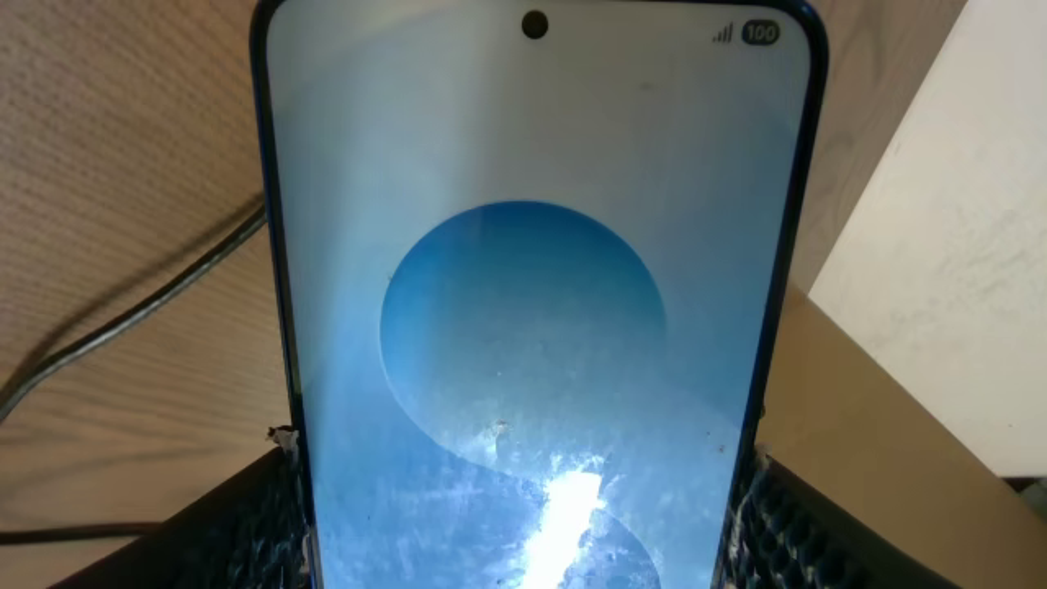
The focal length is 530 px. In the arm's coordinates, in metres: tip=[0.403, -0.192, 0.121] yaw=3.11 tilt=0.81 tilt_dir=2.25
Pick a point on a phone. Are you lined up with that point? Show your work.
Phone: pixel (535, 156)
Going straight down, the gripper lands at: (522, 482)
Offset right in the image ≈ 0.021 m
Offset up in the image ≈ 0.047 m
Image right, in the arm's axes = (cos(yaw), sin(yaw)) = (cos(3.11), sin(3.11)) = (-1.000, 0.032)
Image up, in the arm's axes = (-sin(yaw), cos(yaw)) = (-0.032, -1.000)
Move = offset right × image right + offset up × image up = 0.021 × (-1.000, 0.032) + 0.047 × (-0.032, -1.000) = (-0.023, -0.046) m
New position = tip + move = (0.403, -0.192) + (-0.023, -0.046) = (0.380, -0.238) m
Distance to move = √((-0.023)² + (-0.046)²) = 0.051 m
Lined up (within 0.02 m)? 0.051 ≥ 0.02, so no
